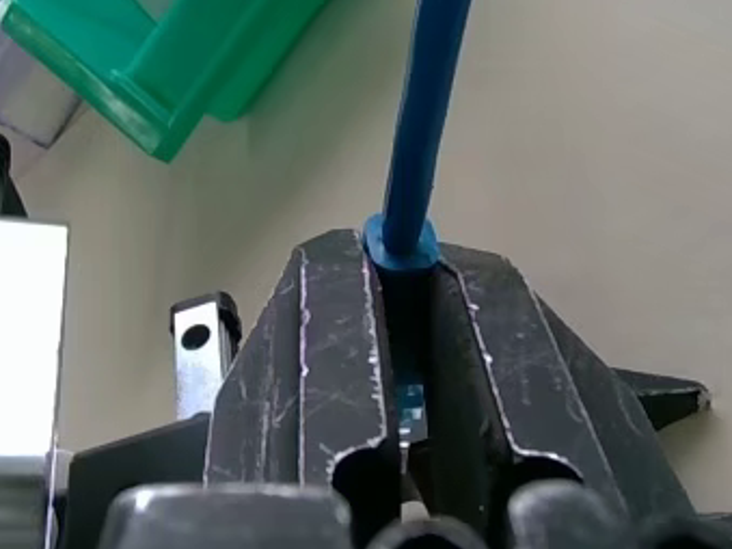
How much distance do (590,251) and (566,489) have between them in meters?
0.12

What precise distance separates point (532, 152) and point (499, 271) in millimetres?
107

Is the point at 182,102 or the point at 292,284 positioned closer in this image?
the point at 292,284

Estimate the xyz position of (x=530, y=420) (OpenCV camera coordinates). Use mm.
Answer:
(13, 11, 68)

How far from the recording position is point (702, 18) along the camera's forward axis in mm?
166

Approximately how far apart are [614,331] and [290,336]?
10.0 centimetres

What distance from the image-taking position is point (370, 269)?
0.08 meters

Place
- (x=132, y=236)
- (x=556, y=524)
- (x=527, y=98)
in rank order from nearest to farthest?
(x=556, y=524) → (x=527, y=98) → (x=132, y=236)

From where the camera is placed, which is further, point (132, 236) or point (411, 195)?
point (132, 236)

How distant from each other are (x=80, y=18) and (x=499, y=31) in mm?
142

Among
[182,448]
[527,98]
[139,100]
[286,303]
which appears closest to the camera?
[286,303]

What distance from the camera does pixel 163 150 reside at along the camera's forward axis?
0.26 meters

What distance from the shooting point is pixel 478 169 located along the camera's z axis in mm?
199

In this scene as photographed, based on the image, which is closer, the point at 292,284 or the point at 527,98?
the point at 292,284

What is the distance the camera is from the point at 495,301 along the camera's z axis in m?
0.08

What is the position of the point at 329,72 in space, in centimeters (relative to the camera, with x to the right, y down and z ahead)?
(-1.1, -6.1, 25.7)

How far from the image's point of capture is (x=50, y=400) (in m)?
0.08

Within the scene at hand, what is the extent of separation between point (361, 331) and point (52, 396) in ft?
0.10

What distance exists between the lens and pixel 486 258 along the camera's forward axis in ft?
0.29

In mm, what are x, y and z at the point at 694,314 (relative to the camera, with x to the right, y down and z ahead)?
(57, 7, 151)

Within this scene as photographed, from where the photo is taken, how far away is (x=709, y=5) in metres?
0.17

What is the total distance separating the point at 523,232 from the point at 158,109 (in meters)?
0.13

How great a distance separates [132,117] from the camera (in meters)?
0.26
